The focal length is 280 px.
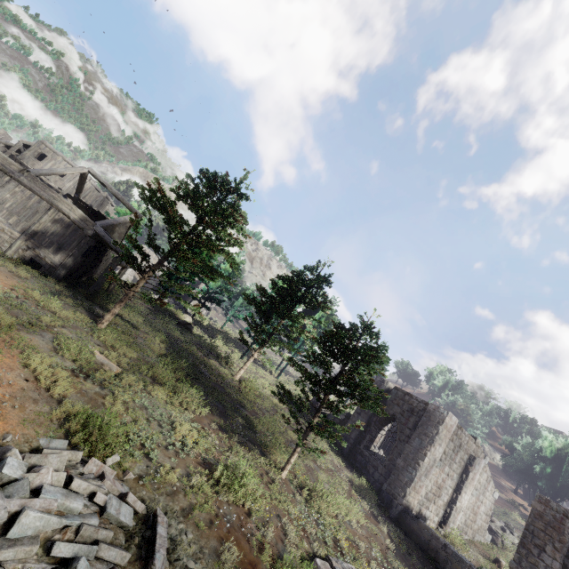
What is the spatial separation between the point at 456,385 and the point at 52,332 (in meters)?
87.5

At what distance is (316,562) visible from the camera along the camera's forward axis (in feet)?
25.6

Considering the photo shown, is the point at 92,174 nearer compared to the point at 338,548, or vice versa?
the point at 338,548

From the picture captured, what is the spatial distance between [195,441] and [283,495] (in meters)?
3.72

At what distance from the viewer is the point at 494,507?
111ft

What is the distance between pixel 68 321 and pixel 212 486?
9.29 meters

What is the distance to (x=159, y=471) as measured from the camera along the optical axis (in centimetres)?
747

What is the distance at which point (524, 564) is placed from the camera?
12.0 metres

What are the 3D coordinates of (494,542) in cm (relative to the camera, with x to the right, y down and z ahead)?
(1636, 2010, 2214)

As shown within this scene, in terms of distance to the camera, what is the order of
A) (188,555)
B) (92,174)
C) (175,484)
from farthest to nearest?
(92,174)
(175,484)
(188,555)

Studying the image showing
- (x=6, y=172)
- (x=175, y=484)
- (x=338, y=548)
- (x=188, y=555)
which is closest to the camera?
(x=188, y=555)

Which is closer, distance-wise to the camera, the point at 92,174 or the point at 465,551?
the point at 465,551

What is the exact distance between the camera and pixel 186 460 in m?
8.84

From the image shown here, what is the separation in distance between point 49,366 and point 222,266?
2885 centimetres

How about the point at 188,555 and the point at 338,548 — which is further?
the point at 338,548

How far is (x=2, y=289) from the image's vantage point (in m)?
11.3

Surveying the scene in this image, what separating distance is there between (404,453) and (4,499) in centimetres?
1898

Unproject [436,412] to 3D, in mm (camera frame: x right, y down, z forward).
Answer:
(9555, 7995, 17828)

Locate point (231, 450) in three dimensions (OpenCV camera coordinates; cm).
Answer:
(-205, 642, 1102)

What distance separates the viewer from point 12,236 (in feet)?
52.7

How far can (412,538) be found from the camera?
48.9 feet

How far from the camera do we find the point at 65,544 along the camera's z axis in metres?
4.52

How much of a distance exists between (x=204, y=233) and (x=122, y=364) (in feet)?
23.3
